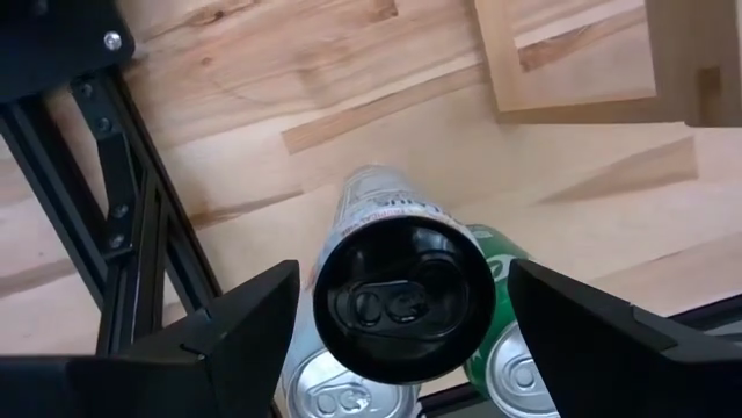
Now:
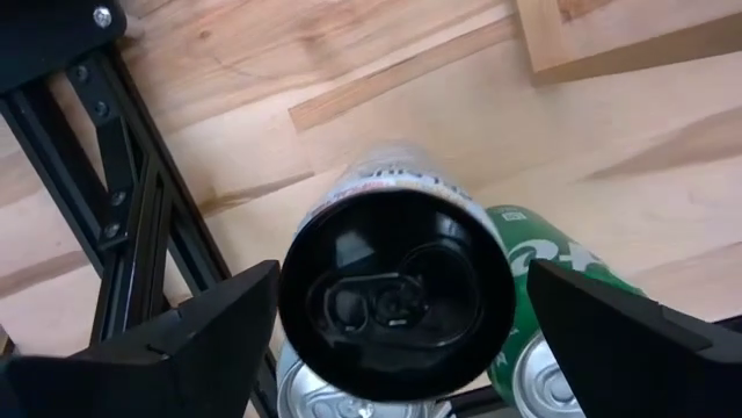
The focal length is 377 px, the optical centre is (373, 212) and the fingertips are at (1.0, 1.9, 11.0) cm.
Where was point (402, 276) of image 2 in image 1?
[410, 282]
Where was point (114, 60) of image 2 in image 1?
[116, 80]
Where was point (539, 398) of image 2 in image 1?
[506, 385]
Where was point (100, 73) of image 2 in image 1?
[104, 91]
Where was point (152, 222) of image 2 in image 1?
[152, 234]
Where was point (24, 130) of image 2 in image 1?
[19, 141]
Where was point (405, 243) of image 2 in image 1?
[413, 257]
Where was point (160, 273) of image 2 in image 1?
[160, 282]
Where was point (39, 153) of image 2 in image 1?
[33, 164]
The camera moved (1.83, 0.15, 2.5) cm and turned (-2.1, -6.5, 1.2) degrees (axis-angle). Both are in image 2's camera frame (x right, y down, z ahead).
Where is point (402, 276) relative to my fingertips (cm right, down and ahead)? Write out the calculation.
Match in image 1: (410, 282)
Lens distortion: small
Without the rotation = (410, 282) rotated by (2.1, 6.5, -1.2) degrees = (455, 268)
Shift in x = 455 - 402 = 53 px
Pixels from centre = 455 - 373 = 82 px
Depth = (focal length · move right - pixels from centre · move ahead) / shift = (377 · 1.83 - 82 · 2.5) / 53 = (689.91 - 205) / 53 = 484.91 / 53 = 9.1 cm
Right of the camera = (x - centre x) · depth / focal length = (402 - 373) · 9.1 / 377 = 0.7 cm
Down from the camera = (y - centre y) · depth / focal length = (276 - 212) · 9.1 / 377 = 1.5 cm
From the fingertips = (right, down, depth) - fingertips = (0.7, 1.5, 9.1) - (1.0, 1.9, 11.0) = (-0.3, -0.4, -1.9) cm
Between the fingers? yes
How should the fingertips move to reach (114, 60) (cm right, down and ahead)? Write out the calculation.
Match in image 1: (116, 80)
Lens distortion: small
Without the rotation = (116, 80) rotated by (2.1, 6.5, -1.2) degrees = (169, 78)
Shift in x = 169 - 114 = 55 px
Pixels from centre = 169 - 373 = -204 px
Depth = (focal length · move right - pixels from centre · move ahead) / shift = (377 · 1.83 - (-204) · 2.5) / 55 = (689.91 - (-510)) / 55 = 1199.91 / 55 = 21.8 cm
Right of the camera ≈ -15.2 cm
Down from the camera ≈ -8.9 cm
From the fingertips = (right, down, depth) - fingertips = (-15.2, -8.9, 21.8) - (1.0, 1.9, 11.0) = (-16.2, -10.8, 10.8) cm
Between the fingers? no
